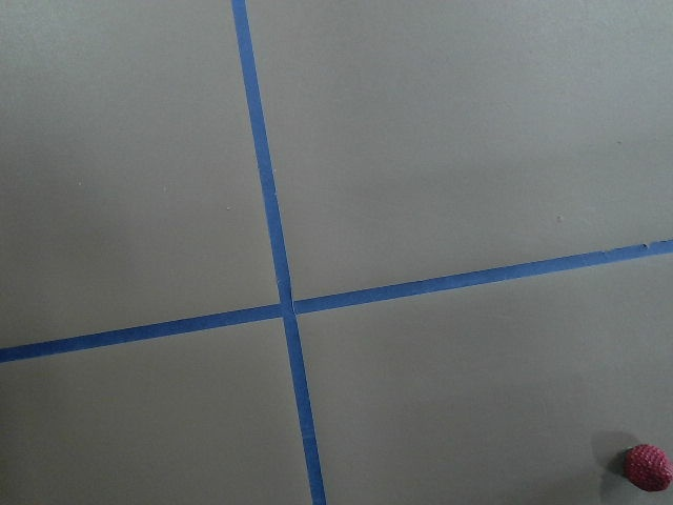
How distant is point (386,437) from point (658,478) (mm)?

183mm

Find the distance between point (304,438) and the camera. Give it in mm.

353mm

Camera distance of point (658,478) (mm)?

325mm

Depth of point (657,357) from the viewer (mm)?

356mm

